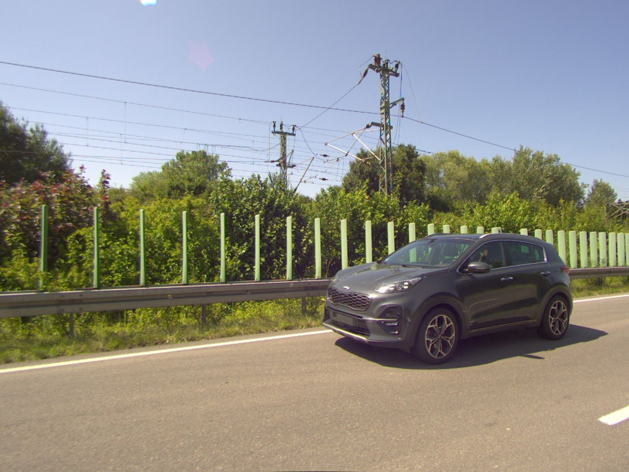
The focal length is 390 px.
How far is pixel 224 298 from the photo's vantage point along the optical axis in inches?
262

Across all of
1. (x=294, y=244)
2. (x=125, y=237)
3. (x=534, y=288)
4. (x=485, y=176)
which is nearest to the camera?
(x=534, y=288)

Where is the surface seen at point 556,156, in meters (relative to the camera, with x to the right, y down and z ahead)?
(44.43, -14.02, 70.91)

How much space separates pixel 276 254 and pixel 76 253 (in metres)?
4.61

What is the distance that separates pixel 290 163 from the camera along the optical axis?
31981mm

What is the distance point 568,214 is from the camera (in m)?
20.1

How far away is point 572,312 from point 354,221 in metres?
7.16

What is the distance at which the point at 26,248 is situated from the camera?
325 inches

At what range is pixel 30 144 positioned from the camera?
107 ft

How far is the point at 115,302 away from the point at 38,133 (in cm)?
3686

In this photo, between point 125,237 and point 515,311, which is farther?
point 125,237

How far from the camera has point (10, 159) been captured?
3237 cm

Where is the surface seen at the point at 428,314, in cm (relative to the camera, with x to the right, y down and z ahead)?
(155, 103, 525)

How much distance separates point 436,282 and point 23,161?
4267 centimetres

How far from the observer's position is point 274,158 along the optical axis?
108ft

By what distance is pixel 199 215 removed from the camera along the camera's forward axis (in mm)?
10585

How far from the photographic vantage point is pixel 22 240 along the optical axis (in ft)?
26.5

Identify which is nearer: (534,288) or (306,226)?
(534,288)

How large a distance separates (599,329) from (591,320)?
18 centimetres

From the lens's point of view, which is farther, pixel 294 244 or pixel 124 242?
pixel 294 244

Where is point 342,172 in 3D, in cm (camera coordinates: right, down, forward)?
(386, -837, 5296)

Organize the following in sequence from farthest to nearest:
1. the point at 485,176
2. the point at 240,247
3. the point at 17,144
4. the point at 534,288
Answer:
the point at 485,176
the point at 17,144
the point at 240,247
the point at 534,288

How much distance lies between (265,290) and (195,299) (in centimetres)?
122
